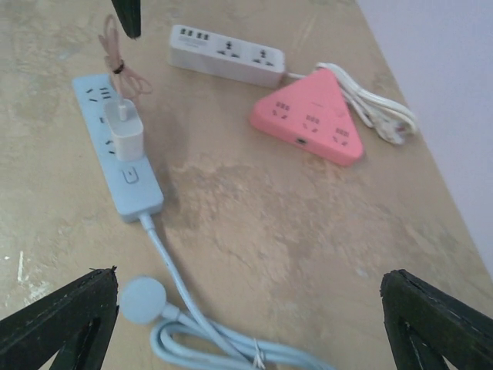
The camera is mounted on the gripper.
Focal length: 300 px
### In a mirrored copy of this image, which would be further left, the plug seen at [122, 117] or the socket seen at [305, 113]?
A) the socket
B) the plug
A

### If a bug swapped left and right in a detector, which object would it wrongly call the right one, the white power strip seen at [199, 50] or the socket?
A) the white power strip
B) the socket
A

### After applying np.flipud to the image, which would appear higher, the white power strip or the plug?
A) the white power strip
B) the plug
B

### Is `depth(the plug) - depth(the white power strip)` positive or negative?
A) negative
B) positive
A

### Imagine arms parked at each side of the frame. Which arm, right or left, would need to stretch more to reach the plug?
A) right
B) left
A

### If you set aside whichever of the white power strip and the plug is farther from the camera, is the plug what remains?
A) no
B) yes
B

